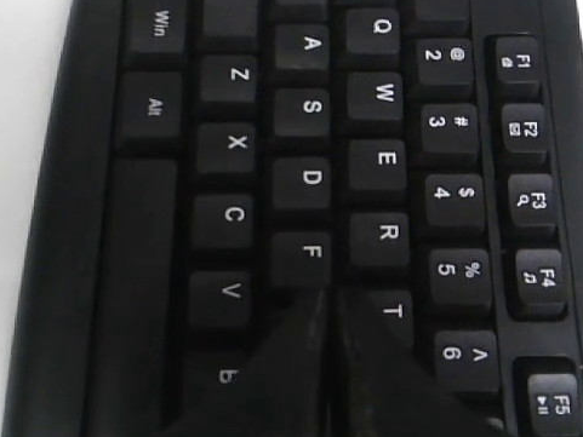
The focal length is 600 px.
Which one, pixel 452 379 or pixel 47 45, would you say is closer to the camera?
pixel 452 379

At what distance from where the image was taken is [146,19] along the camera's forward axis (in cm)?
16.1

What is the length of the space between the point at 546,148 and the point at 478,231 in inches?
1.11

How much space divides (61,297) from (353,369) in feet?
0.29

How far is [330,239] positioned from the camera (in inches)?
5.71

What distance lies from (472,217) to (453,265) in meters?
0.01

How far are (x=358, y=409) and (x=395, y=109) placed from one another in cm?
9.5

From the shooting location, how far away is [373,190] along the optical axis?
0.15 meters

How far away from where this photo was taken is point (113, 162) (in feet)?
0.50

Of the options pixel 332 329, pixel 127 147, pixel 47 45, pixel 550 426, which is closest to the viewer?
pixel 332 329

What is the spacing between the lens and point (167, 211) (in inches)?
5.83

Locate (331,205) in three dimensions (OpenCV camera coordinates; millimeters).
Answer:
(10, -3, 149)

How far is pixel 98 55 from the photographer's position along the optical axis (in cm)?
16.2

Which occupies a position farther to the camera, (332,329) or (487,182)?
(487,182)

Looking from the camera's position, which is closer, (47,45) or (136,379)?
(136,379)

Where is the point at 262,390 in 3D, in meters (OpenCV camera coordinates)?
(-0.004, 0.022, 0.078)

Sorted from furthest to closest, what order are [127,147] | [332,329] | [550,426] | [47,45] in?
[47,45] → [127,147] → [550,426] → [332,329]

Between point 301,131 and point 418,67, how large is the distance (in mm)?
36

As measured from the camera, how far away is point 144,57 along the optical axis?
0.16 m

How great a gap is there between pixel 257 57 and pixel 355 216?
0.167ft

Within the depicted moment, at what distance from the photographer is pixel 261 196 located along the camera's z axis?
15.0cm

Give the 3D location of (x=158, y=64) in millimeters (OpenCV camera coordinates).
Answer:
(-35, -41, 159)

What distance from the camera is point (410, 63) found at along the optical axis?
0.510 feet
